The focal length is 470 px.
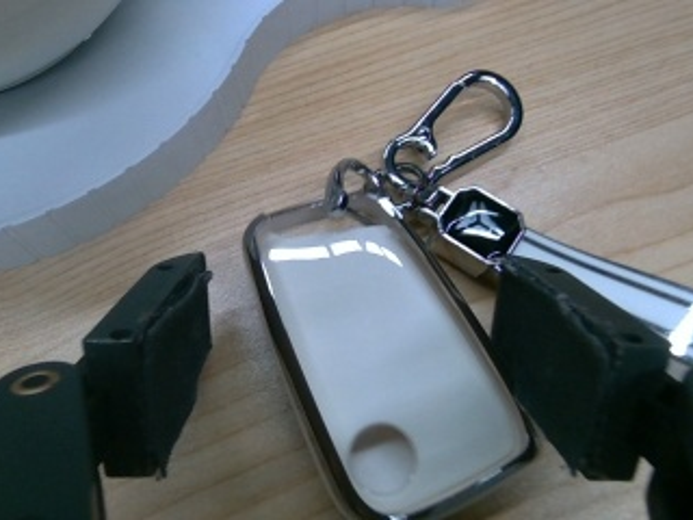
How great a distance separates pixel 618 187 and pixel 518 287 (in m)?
0.07

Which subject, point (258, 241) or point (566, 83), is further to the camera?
point (566, 83)

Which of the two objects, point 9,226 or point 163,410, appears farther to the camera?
point 9,226

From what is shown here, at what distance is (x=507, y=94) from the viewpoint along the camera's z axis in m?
0.14

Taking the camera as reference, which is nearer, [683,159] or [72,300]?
[72,300]

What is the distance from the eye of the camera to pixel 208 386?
102 millimetres

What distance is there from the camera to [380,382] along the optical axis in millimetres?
91

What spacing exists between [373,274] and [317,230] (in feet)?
0.06

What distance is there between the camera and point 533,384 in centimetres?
8.2

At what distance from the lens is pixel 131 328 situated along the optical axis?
64 mm

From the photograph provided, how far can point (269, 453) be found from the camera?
9.7 cm

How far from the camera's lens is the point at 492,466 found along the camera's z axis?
86mm

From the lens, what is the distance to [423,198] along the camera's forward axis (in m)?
0.11

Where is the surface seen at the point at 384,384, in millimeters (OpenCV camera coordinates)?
(7, 24, 90)

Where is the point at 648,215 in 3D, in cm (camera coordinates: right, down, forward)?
(7.8, -1.1, 12.7)

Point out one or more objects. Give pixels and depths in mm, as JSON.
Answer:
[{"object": "key fob", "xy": [384, 358], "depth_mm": 92}]

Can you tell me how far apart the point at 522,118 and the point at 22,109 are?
0.14 m

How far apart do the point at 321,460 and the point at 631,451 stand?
1.94 inches
